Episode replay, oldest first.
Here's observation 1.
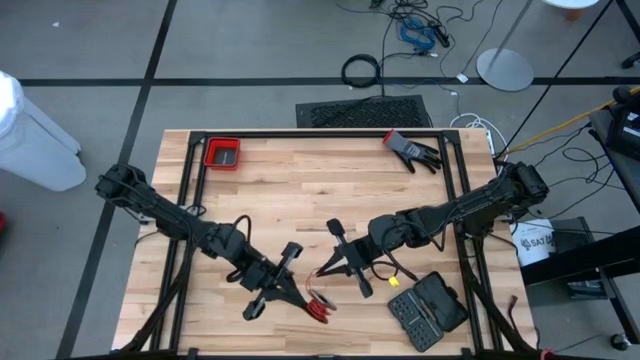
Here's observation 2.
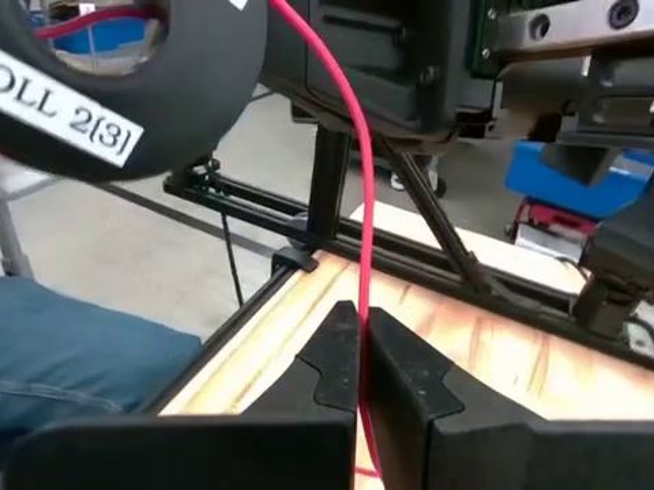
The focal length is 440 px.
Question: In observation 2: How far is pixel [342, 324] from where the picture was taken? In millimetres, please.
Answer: About 89mm.

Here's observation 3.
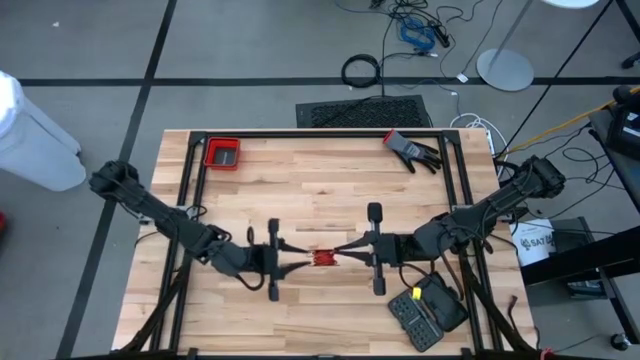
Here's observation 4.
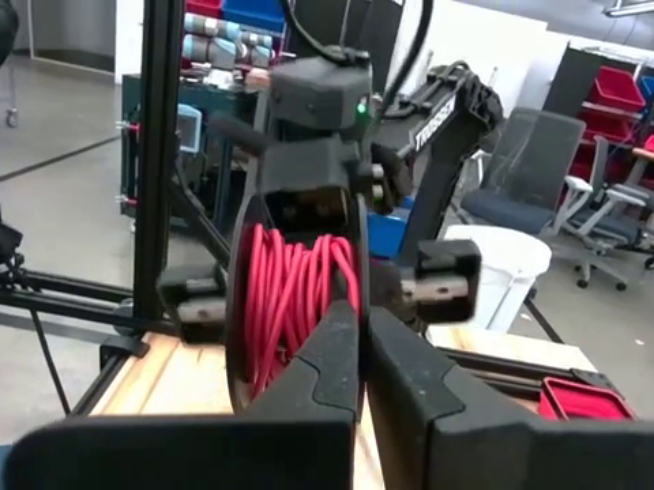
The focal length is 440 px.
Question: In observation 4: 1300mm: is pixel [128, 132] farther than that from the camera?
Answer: Yes.

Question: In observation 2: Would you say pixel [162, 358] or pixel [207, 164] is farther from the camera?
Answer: Pixel [207, 164].

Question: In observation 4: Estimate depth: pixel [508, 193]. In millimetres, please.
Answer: About 2937mm.

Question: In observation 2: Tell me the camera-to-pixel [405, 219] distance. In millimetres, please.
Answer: About 712mm.

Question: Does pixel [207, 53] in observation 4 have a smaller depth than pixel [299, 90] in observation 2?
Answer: No.

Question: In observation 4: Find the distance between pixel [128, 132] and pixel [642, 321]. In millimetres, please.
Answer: About 3360mm.

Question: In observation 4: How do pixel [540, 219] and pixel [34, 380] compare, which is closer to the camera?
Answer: Pixel [34, 380].

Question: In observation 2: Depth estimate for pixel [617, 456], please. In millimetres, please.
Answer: About 35mm.

